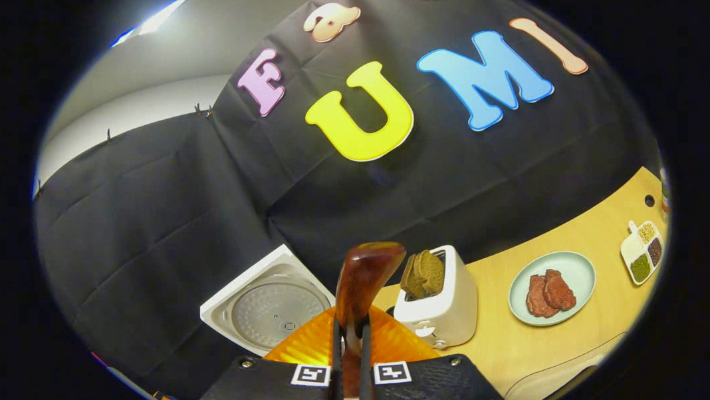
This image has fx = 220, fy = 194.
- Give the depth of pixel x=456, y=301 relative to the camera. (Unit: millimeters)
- Its depth is about 308 millimeters.
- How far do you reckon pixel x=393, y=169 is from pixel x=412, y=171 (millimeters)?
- 61 millimeters
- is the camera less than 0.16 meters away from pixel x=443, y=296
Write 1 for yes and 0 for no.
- 0
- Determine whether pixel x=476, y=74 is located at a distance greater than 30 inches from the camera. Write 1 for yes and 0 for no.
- 0
